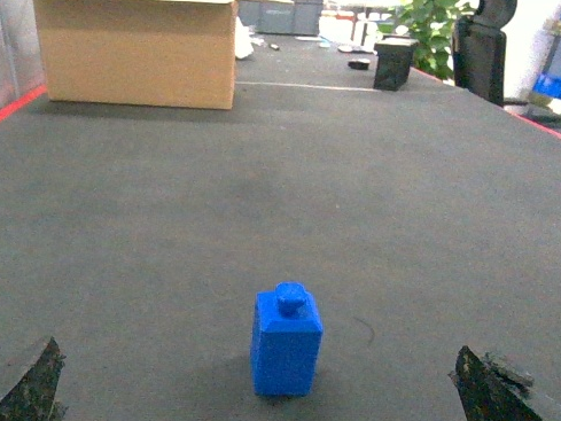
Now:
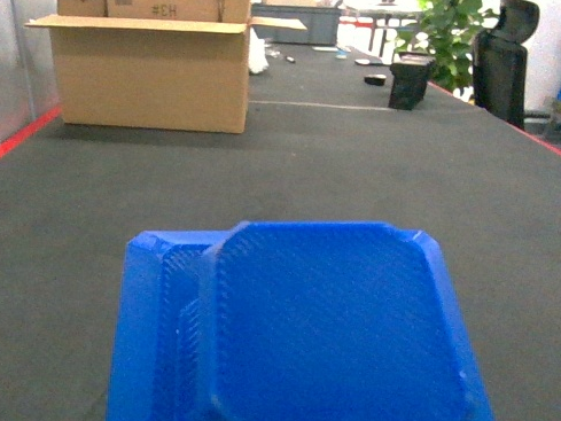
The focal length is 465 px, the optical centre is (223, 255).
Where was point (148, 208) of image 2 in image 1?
[139, 174]
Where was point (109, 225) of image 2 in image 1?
[100, 189]
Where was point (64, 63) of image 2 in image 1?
[49, 35]
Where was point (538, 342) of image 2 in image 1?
[532, 287]
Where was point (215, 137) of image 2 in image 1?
[203, 112]
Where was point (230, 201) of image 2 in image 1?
[221, 168]
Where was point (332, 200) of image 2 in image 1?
[323, 167]
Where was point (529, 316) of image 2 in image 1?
[522, 264]
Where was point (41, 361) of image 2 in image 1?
[37, 309]
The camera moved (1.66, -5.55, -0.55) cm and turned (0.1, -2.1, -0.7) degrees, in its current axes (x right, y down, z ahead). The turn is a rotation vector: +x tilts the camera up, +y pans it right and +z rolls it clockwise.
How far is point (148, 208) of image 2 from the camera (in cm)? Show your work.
In image 1: (139, 174)
Lens distortion: small
Corrected for the turn = (139, 174) rotated by (-0.1, 2.1, 0.7) degrees = (157, 174)
Parallax in y = 174 - 208 = -34 px
Pixels from centre = 174 - 255 = -81 px
Depth = (focal length * move down - pixels from centre * move ahead) / parallax = (465 * (-5.55) - (-81) * (-0.55)) / (-34) = (-2580.75 - 44.55) / (-34) = -2625.3 / (-34) = 77.2 cm
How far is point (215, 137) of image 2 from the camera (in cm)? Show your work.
In image 1: (203, 112)
Lens distortion: small
Corrected for the turn = (203, 112) rotated by (-0.1, 2.1, 0.7) degrees = (222, 113)
Parallax in y = 113 - 137 = -24 px
Pixels from centre = 113 - 255 = -142 px
Depth = (focal length * move down - pixels from centre * move ahead) / parallax = (465 * (-5.55) - (-142) * (-0.55)) / (-24) = (-2580.75 - 78.1) / (-24) = -2658.85 / (-24) = 110.8 cm
